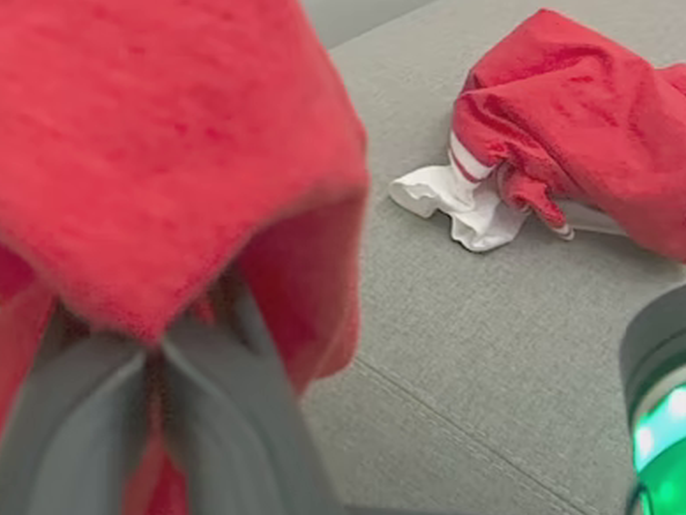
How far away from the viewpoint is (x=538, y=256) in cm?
49.9

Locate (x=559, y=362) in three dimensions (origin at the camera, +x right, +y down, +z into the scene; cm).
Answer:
(10.2, 4.9, 45.0)

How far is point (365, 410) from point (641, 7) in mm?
544

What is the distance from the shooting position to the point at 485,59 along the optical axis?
544 millimetres

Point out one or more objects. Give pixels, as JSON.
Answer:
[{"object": "red garment", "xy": [87, 60]}]

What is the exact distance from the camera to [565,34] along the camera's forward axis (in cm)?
52.3

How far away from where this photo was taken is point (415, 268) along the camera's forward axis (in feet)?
1.597

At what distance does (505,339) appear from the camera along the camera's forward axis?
458 mm

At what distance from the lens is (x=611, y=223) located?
51.7 centimetres

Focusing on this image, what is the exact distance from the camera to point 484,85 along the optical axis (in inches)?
20.97

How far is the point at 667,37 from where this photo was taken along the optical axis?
0.760 m

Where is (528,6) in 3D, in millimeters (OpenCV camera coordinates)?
(169, -231, 812)
